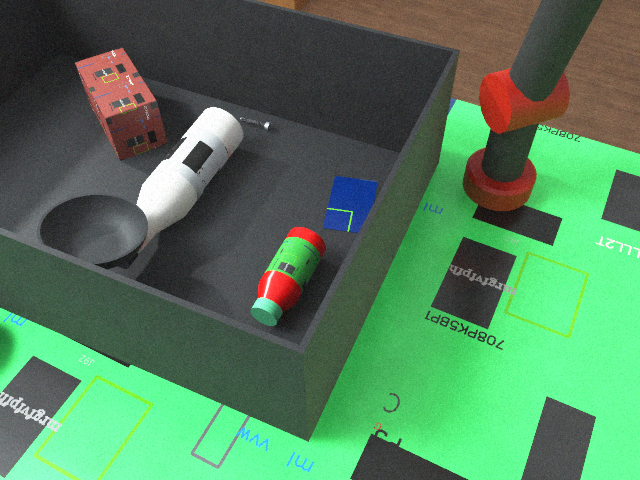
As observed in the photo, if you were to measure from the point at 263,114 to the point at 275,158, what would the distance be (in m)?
0.088

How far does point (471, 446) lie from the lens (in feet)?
1.965

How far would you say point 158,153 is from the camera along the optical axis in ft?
2.757

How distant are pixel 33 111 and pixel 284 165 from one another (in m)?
0.368

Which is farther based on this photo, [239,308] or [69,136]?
[69,136]

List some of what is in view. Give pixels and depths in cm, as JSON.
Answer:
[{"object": "bowl", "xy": [95, 228], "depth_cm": 69.7}]

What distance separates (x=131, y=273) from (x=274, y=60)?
1.038 feet

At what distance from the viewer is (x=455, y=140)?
854mm

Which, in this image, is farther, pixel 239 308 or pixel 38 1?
pixel 38 1

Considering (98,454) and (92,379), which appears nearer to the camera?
(98,454)

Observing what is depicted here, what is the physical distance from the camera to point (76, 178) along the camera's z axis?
814mm

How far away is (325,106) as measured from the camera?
831 mm

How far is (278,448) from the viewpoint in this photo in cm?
60.0

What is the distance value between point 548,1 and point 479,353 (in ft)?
1.116

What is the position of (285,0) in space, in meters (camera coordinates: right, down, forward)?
(-0.137, -0.953, 2.570)

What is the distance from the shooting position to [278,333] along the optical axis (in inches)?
26.46

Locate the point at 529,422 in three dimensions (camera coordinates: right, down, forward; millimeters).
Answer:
(199, 173, 613)

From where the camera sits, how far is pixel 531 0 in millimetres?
2654
